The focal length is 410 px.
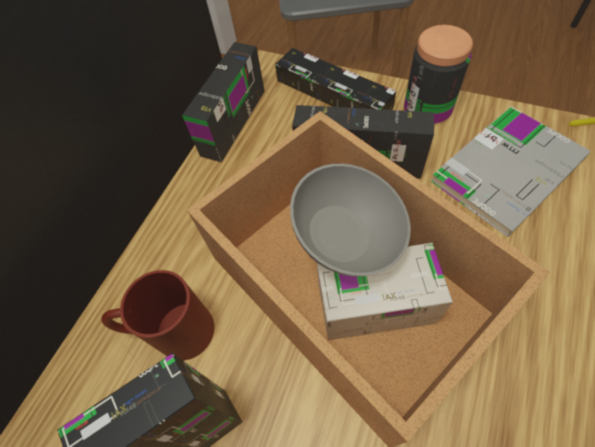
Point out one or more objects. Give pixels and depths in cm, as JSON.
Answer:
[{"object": "book", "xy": [509, 169], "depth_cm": 56.0}, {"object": "mug", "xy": [160, 311], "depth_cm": 48.7}, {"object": "jar", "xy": [438, 71], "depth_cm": 54.4}, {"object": "box", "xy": [385, 296], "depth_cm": 41.8}]

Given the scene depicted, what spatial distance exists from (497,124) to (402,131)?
0.192m

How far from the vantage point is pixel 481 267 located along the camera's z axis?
1.417 ft

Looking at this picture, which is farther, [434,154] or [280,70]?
[280,70]

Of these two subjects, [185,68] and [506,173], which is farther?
[185,68]

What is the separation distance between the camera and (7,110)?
0.450m

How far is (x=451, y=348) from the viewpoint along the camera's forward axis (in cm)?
45.8

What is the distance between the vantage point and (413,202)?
45.3 cm

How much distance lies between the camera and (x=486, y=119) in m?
0.630

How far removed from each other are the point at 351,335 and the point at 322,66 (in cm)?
43.1

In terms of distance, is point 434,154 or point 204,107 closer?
point 204,107

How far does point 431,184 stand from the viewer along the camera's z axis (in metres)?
0.576

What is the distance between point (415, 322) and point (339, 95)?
1.196 feet

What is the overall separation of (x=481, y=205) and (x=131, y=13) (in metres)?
0.547

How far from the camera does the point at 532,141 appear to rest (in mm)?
581

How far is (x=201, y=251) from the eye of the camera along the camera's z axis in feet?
1.800

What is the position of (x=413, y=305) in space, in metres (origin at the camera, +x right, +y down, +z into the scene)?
(0.116, 0.082, 0.411)

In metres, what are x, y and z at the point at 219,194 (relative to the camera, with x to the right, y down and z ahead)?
(-0.086, -0.031, 0.446)
